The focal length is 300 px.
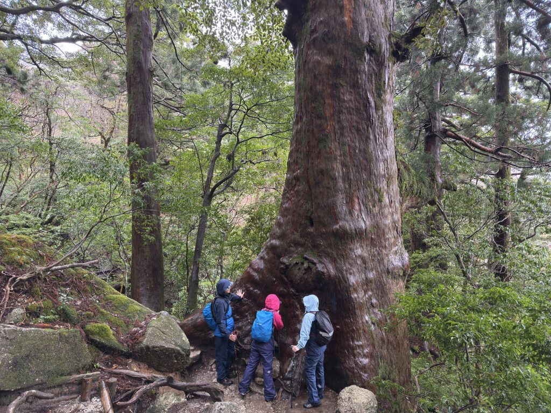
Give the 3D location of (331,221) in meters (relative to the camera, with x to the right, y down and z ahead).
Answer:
(0.77, 0.21, 4.18)

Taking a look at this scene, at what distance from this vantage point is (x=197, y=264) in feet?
25.1

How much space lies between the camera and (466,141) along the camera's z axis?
7.02 m

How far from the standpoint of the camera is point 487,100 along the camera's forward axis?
890 cm

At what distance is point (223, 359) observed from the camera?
4441 mm

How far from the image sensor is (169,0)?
32.2ft

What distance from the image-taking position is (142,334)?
414 centimetres

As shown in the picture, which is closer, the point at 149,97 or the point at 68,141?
the point at 68,141

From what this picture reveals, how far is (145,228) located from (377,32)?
5546 millimetres

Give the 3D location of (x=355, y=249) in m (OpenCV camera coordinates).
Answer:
(1.07, 0.58, 4.05)

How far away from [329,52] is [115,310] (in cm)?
491

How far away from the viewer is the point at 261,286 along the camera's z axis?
15.8 feet

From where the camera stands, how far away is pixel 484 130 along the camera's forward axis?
11.0 meters

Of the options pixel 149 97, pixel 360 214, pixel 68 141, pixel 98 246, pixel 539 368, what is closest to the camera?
pixel 539 368

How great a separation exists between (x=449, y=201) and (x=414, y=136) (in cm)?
318

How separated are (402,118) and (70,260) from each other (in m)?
9.08

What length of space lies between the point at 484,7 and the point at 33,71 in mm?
14953

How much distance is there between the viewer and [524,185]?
771 cm

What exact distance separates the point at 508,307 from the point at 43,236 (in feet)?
27.6

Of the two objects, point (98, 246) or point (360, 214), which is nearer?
point (360, 214)

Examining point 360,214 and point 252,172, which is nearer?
point 360,214

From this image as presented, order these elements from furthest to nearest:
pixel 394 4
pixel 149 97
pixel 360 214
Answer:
pixel 149 97 → pixel 394 4 → pixel 360 214

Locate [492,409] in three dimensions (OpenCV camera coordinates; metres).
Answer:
(1.62, 1.52, 2.27)
